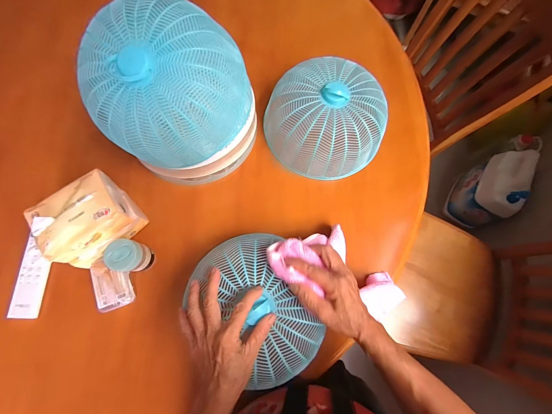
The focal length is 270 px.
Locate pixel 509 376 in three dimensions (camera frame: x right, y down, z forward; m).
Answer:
(0.636, 0.462, 0.739)

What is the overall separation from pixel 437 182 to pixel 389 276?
0.97m

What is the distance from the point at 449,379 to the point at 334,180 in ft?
3.83

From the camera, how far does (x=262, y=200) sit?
51.5 cm

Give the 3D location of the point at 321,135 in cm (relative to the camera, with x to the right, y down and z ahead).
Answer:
(7.6, -12.1, 45.8)

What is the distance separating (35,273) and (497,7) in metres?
1.14

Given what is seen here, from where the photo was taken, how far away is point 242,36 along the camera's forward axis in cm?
60.1

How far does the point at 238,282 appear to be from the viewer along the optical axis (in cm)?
38.2

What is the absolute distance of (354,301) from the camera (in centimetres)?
33.9

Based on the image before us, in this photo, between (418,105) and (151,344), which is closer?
(151,344)

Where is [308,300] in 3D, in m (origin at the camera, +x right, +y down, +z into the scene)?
(0.042, 0.120, 0.346)

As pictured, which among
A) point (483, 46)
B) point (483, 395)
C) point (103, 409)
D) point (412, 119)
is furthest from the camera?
point (483, 395)

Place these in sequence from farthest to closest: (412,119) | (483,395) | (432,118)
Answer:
(483,395), (432,118), (412,119)

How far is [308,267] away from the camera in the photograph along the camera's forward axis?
35.7 cm

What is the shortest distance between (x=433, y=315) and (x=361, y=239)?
0.44 meters

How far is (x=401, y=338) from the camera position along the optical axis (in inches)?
29.33

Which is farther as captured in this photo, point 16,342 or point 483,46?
point 483,46

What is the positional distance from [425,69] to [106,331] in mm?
1086

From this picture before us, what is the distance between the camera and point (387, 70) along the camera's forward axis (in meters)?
0.59

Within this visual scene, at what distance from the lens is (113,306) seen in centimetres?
43.7

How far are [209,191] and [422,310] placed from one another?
0.67 meters

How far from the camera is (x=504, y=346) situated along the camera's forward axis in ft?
2.38

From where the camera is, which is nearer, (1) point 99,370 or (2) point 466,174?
(1) point 99,370
